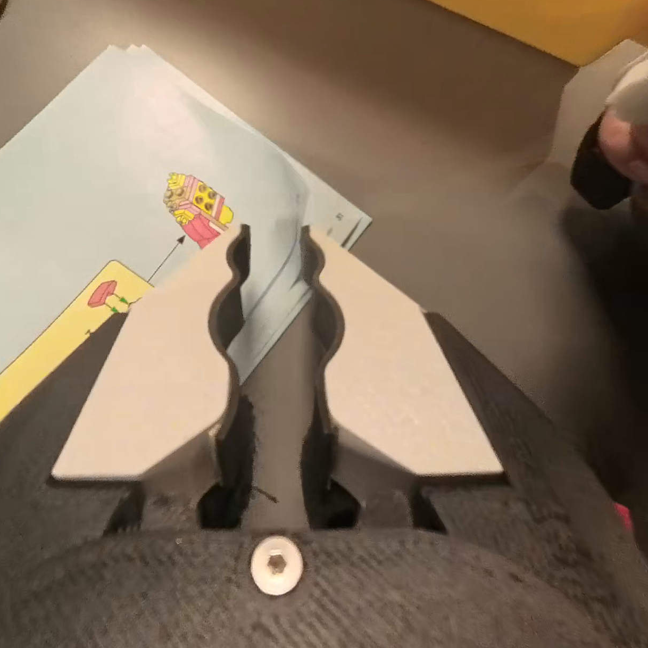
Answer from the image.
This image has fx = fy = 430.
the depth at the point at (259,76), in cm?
approx. 17.6 centimeters
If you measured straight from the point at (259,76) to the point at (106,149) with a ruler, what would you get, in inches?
approx. 2.9 inches
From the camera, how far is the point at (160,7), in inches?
approx. 6.7 inches
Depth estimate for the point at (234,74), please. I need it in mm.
approx. 174 millimeters
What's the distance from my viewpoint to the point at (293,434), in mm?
approx. 162 millimeters
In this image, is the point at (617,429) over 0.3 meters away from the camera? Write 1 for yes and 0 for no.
0
